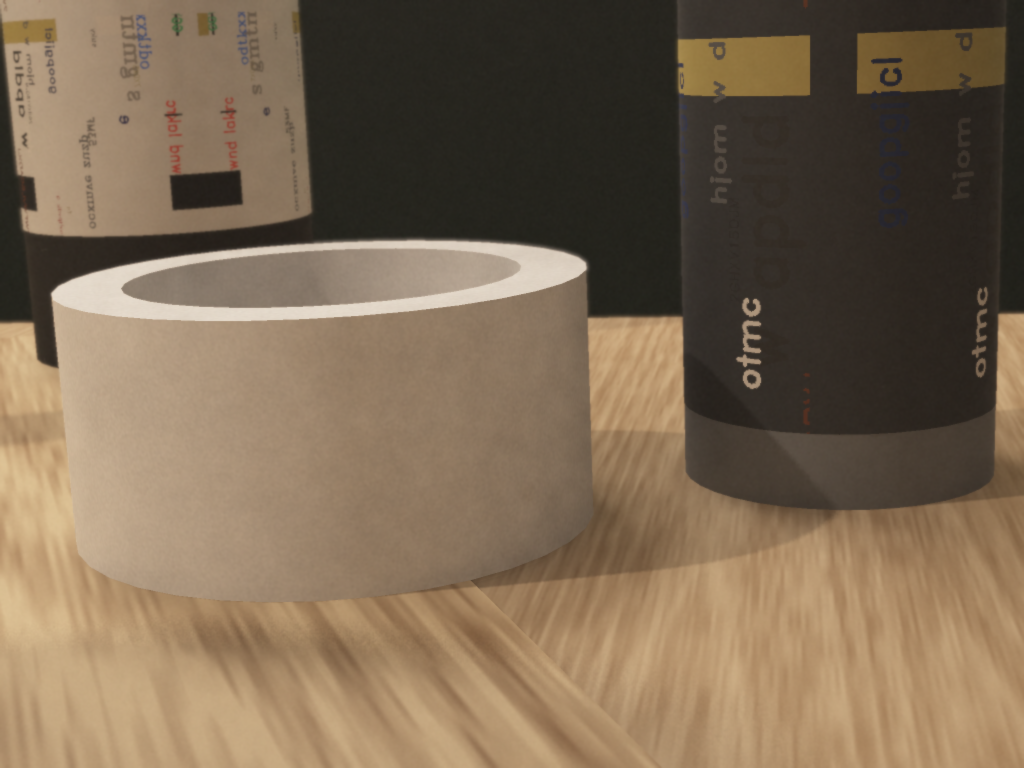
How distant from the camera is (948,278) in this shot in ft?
1.003

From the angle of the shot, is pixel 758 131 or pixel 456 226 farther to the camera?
pixel 456 226

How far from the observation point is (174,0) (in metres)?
0.450

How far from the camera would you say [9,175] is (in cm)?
85.1

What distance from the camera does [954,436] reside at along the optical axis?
0.314 m

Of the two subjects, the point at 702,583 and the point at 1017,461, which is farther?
the point at 1017,461

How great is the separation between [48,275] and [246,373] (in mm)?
234

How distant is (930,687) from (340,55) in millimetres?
633

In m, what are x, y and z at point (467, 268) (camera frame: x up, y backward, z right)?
(0.024, -0.337, -0.009)

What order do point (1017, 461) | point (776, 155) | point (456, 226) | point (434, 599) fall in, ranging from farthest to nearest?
point (456, 226), point (1017, 461), point (776, 155), point (434, 599)

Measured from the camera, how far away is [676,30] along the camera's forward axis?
77.8cm

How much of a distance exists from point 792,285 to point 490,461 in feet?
0.232

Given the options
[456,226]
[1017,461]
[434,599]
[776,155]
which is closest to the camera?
[434,599]

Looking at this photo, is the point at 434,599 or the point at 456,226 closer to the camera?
the point at 434,599

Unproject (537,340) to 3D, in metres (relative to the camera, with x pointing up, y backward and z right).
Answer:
(0.008, -0.282, 0.004)

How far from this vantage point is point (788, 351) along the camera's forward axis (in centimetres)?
30.8

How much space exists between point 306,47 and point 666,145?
0.613 feet

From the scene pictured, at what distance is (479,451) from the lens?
10.86 inches

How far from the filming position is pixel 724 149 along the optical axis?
0.309 m

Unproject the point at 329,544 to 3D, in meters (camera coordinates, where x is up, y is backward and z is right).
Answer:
(-0.027, -0.269, -0.030)

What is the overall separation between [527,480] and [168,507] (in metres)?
0.062

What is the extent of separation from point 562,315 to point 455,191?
0.532 metres

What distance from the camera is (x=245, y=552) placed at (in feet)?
0.888
